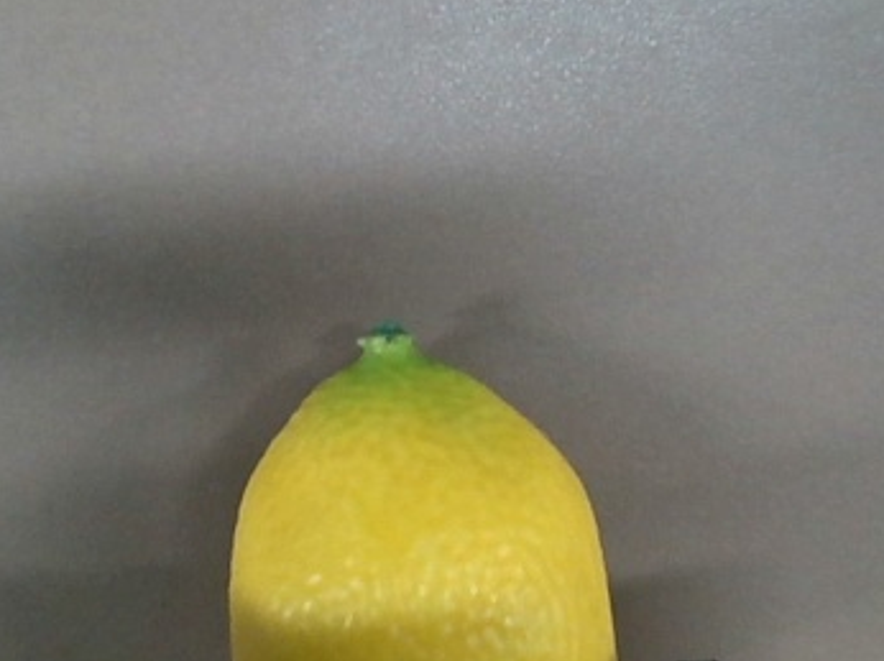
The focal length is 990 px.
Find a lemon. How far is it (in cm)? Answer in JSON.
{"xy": [420, 585], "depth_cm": 13.1}
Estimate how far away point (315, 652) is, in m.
0.133
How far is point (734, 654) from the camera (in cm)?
19.1
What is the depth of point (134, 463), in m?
0.181
